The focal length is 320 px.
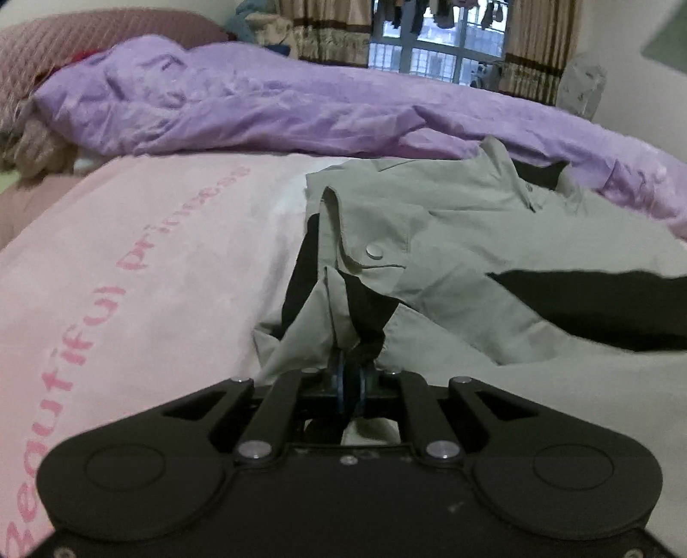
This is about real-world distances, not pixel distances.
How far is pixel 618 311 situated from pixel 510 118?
483 millimetres

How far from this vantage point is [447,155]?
42.2 cm

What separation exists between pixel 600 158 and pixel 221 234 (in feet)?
1.970

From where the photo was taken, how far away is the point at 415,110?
43.7 centimetres

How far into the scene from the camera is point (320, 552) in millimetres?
34

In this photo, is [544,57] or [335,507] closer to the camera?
[335,507]

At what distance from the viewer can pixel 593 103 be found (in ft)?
5.301

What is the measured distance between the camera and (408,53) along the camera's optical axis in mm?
2980

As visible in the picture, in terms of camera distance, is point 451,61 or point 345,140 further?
point 451,61

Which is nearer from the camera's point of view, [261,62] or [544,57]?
[261,62]

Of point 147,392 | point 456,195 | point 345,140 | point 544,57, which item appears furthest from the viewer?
point 544,57

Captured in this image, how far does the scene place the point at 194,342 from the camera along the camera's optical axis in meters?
0.175

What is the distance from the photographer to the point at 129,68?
1.605ft

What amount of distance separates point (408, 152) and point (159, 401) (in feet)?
1.380

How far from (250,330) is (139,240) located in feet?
0.542

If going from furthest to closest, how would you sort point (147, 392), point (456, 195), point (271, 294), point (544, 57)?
1. point (544, 57)
2. point (456, 195)
3. point (271, 294)
4. point (147, 392)

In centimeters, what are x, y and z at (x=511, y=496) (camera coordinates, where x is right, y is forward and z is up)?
(2.8, 4.2, -3.8)

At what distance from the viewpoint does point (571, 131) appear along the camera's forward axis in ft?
1.660

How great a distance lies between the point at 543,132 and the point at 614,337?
0.451m

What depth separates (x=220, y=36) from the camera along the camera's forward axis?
146.0cm

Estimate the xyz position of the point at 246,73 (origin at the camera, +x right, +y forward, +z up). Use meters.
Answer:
(-0.233, 0.574, 0.454)

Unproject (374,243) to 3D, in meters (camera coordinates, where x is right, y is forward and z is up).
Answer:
(0.014, 0.211, 0.024)

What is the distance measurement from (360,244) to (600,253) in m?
0.251
